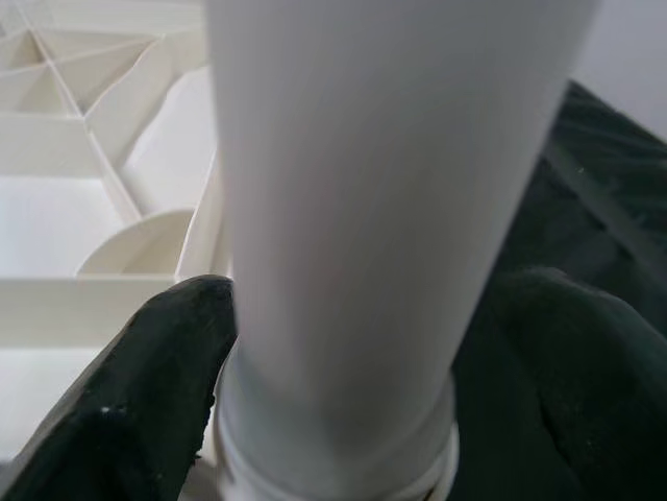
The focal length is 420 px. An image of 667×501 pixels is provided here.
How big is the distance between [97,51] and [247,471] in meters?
0.293

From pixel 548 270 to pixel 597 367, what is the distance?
2.6 centimetres

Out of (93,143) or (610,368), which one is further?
(93,143)

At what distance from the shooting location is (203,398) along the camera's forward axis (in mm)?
72

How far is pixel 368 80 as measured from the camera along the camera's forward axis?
4.7 cm

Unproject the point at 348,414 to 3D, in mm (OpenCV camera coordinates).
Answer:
(2, 25, 61)

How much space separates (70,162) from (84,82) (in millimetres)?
73

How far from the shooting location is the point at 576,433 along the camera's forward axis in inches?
2.67

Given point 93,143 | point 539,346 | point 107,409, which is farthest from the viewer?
point 93,143

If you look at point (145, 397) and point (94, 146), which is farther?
point (94, 146)

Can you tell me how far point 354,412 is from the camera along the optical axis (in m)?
0.060

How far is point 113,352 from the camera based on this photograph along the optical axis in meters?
0.063

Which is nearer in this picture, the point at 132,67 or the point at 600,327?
the point at 600,327

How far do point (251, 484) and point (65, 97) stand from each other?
0.831 feet

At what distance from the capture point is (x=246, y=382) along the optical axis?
71 millimetres

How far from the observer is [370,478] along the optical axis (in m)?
0.066

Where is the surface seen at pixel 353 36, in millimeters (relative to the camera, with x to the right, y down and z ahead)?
(2, -22, 45)

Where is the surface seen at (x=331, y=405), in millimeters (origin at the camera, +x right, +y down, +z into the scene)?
(0, 23, 60)

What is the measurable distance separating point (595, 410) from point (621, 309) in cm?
1.8

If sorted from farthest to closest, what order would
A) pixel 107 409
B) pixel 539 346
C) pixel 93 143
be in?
pixel 93 143 → pixel 539 346 → pixel 107 409

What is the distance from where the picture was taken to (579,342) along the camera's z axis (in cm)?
7.1

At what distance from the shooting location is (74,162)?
215mm
